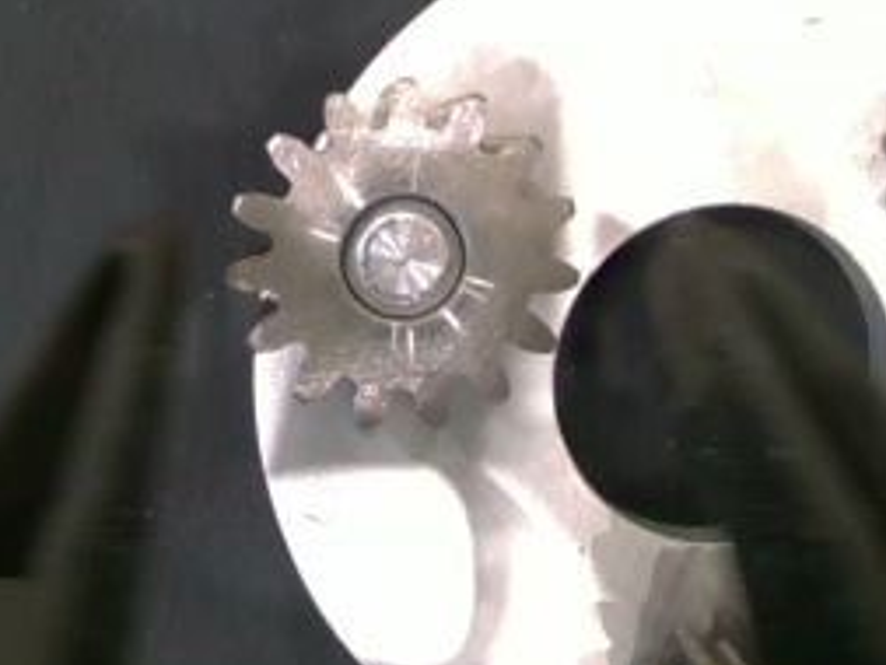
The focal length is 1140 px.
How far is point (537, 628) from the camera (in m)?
0.171
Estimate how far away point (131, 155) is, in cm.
16.8
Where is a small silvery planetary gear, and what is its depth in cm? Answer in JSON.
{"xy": [400, 274], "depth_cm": 12.9}
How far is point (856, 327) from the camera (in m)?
0.171
